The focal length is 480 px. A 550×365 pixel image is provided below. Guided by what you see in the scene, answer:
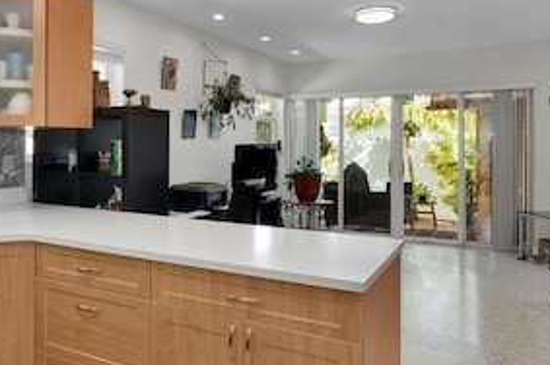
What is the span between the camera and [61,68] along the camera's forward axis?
2640 mm

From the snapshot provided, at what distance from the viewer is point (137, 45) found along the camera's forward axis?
13.8ft

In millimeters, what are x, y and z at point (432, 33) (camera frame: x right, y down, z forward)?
(1747, -1731, 5660)

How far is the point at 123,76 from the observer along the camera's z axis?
13.3 ft

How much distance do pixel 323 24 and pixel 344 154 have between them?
105 inches

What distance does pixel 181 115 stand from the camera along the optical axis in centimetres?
485

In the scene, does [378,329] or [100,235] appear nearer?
[378,329]

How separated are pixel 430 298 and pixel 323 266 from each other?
3.20 metres

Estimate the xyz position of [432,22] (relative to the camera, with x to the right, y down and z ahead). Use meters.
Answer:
(1.58, -1.68, 5.10)

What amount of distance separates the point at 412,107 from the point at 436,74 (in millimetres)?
526

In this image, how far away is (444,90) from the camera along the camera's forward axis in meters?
6.65

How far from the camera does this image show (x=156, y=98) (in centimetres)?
449

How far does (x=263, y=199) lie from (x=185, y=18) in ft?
6.85

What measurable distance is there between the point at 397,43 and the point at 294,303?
5263 millimetres

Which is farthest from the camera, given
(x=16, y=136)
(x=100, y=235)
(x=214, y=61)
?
(x=214, y=61)

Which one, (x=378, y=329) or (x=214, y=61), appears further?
(x=214, y=61)

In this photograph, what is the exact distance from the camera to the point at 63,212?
9.13 feet

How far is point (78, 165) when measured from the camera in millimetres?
3199

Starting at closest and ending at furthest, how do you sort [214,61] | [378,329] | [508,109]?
[378,329], [214,61], [508,109]

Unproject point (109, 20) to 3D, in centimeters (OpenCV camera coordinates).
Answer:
(-142, -139, 387)

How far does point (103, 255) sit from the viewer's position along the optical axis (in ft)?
6.35

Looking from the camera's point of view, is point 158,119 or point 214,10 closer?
point 158,119

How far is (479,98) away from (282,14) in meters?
3.26
